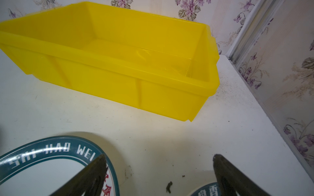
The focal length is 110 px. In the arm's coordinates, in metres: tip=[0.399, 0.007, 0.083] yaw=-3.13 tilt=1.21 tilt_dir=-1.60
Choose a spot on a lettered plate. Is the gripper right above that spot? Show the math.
Lettered plate: pixel (51, 152)
Where the gripper would land: (153, 176)
Gap right in the image ≈ -0.139 m
Gap up in the image ≈ 0.024 m
Image right, in the arm's axes = (cos(yaw), sin(yaw)) = (cos(-3.13), sin(-3.13)) = (-1.000, -0.012)
Image up, in the arm's axes = (-sin(yaw), cos(yaw)) = (0.012, -1.000)
Move = gap right × image right + gap up × image up = -0.139 × (-1.000, -0.012) + 0.024 × (0.012, -1.000) = (0.139, -0.022) m
Goal = tip + move = (0.399, 0.007) + (0.139, -0.022) = (0.538, -0.015) m
Length of the move = √(0.139² + (-0.022)²) = 0.141 m
Lined up (within 0.02 m)? 0.141 ≥ 0.02, so no
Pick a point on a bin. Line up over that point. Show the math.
Bin: pixel (119, 84)
Where the gripper would land: (153, 176)
Gap right in the image ≈ -0.060 m
Gap up in the image ≈ 0.107 m
Image right, in the arm's axes = (cos(yaw), sin(yaw)) = (cos(-3.13), sin(-3.13)) = (-1.000, -0.012)
Image up, in the arm's axes = (-sin(yaw), cos(yaw)) = (0.012, -1.000)
Move = gap right × image right + gap up × image up = -0.060 × (-1.000, -0.012) + 0.107 × (0.012, -1.000) = (0.061, -0.106) m
Goal = tip + move = (0.399, 0.007) + (0.061, -0.106) = (0.460, -0.099) m
Length of the move = √(0.061² + (-0.106)²) = 0.122 m
Already lined up (within 0.02 m)? 0.122 ≥ 0.02, so no
